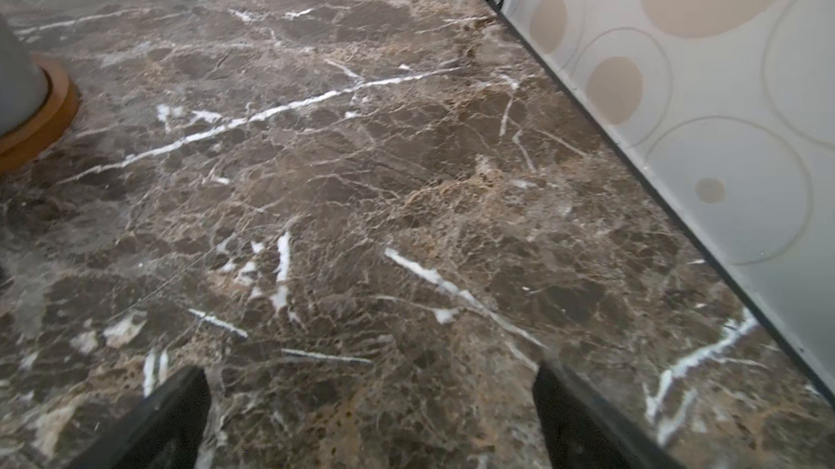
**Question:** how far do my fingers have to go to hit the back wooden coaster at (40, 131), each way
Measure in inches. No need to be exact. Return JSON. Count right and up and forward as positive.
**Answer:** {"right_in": -8, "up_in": 1, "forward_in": 5}

